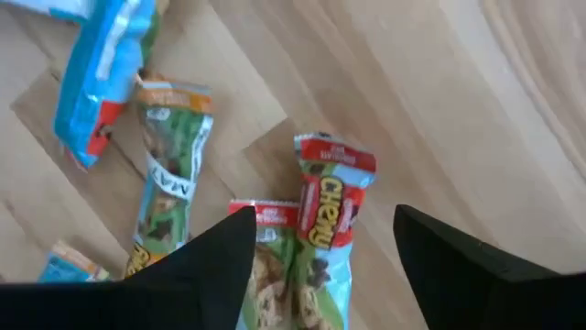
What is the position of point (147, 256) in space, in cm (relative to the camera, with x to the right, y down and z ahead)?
(-8.1, 5.0, 16.4)

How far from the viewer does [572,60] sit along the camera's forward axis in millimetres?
136

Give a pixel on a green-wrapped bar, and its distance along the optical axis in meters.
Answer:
(165, 198), 0.156 meters

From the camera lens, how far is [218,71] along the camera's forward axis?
0.157 meters

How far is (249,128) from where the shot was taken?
160 millimetres

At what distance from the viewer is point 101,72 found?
14.1cm

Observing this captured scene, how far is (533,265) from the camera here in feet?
0.205

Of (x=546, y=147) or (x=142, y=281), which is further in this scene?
(x=546, y=147)

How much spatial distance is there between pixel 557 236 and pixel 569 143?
1.85 inches

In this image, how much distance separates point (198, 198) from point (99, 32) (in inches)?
3.72

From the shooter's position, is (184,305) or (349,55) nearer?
(184,305)

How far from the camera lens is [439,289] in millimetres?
77

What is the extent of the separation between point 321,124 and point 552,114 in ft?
0.361

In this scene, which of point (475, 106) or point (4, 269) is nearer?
point (475, 106)

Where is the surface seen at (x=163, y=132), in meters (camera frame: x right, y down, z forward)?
(-0.068, -0.017, 0.153)

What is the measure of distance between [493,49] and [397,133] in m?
0.058

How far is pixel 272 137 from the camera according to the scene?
0.159 m

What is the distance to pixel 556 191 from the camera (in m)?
0.146
